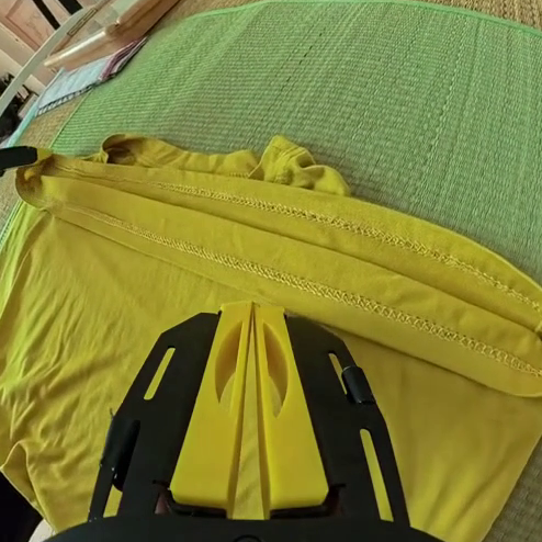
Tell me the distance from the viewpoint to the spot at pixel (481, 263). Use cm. Somewhere near 15.9 cm.
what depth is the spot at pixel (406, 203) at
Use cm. 20.5 cm from the camera.
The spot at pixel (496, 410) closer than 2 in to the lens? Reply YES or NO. NO
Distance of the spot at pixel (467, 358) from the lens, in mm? Depth: 146 mm.
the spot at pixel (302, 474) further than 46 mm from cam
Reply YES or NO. YES
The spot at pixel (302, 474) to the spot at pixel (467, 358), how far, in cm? 13.4 cm or so.
